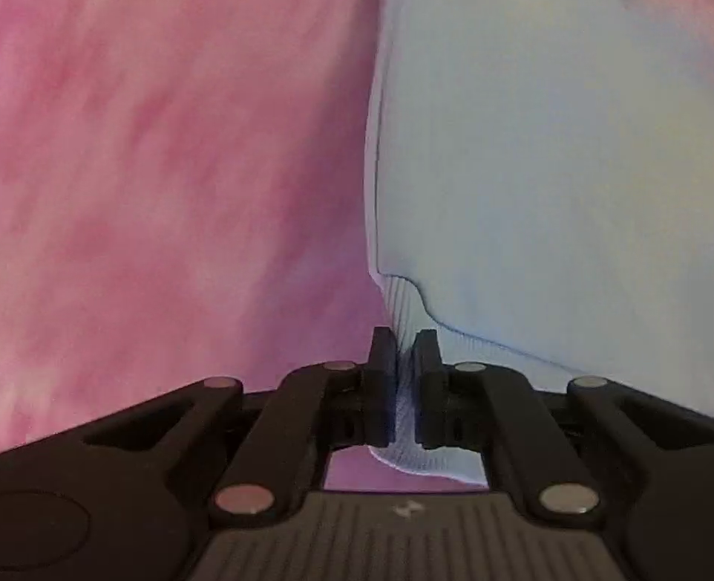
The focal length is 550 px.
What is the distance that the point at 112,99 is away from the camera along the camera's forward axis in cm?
19.7

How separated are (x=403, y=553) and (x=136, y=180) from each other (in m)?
0.18

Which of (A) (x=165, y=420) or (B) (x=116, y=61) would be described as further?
(B) (x=116, y=61)

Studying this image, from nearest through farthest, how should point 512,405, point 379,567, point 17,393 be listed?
point 379,567, point 512,405, point 17,393

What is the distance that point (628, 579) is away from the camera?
0.05m

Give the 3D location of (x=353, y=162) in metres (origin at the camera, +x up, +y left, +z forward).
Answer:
(0.053, 0.002, 0.225)

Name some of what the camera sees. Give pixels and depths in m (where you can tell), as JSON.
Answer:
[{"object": "pink rose-print blanket", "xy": [84, 179], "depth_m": 0.192}, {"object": "sweatshirt", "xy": [567, 149]}]

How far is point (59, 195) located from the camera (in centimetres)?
18.7

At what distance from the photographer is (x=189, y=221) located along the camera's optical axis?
0.21m

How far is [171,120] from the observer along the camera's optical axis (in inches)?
8.12

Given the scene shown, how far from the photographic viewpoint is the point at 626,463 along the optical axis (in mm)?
66

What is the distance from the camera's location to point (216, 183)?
212 mm

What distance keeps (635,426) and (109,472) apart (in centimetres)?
7.4

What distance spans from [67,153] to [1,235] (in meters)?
0.04

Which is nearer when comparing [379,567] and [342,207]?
[379,567]

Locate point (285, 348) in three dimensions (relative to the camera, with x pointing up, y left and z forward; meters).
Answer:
(-0.023, 0.028, 0.215)

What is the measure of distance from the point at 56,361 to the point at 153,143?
0.09 metres

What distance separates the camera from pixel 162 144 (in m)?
0.20
